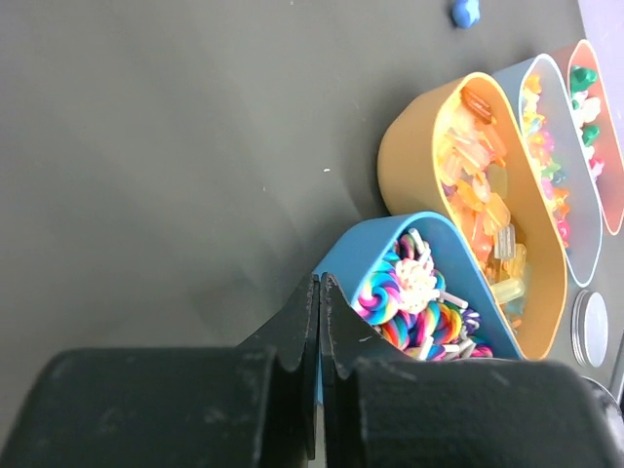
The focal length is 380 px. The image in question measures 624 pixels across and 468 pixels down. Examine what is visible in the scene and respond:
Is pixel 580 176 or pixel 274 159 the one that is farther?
pixel 580 176

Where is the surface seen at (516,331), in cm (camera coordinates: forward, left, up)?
(27.9, -14.7, -7.1)

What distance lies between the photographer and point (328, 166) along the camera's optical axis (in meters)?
0.20

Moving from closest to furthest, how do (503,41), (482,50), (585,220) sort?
(482,50) → (503,41) → (585,220)

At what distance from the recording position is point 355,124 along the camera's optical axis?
0.21 metres

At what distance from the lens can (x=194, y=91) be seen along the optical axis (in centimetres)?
15.1

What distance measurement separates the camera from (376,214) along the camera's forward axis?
8.54 inches

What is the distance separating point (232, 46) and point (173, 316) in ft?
0.38

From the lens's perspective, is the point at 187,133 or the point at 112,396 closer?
the point at 112,396

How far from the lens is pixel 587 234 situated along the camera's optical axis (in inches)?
13.84

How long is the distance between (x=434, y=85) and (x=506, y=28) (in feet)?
0.46

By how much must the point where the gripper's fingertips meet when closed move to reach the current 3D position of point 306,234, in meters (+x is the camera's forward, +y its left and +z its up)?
(0.035, 0.006, 0.019)

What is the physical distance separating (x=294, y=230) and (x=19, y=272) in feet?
0.34

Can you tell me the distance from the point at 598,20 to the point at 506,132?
425mm

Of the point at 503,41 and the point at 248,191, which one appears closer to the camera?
the point at 248,191

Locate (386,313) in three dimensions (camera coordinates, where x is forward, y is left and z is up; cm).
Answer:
(16.2, -2.9, -3.3)

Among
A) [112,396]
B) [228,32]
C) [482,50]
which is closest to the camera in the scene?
[112,396]

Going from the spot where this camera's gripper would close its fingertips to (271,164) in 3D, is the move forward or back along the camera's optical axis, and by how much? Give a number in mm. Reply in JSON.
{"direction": "forward", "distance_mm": 24}

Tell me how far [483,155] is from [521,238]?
0.293 feet

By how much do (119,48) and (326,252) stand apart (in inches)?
4.74

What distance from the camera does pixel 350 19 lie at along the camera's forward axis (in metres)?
0.21

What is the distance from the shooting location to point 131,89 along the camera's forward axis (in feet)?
0.45

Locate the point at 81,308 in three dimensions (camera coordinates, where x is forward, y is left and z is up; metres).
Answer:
(0.124, 0.077, -0.024)

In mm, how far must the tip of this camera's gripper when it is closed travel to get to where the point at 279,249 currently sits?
33

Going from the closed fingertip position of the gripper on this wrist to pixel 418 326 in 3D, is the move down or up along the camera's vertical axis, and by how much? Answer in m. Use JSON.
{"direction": "down", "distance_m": 0.024}

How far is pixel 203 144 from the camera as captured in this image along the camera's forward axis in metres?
0.15

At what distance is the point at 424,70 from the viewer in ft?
0.83
